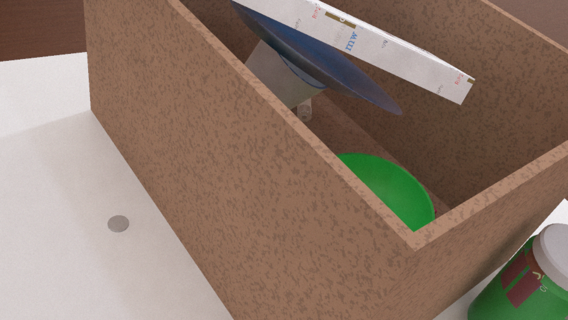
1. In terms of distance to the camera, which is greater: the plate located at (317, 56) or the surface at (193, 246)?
plate located at (317, 56)
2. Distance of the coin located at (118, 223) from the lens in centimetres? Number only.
46.6
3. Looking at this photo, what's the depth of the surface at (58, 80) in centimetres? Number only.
59.5
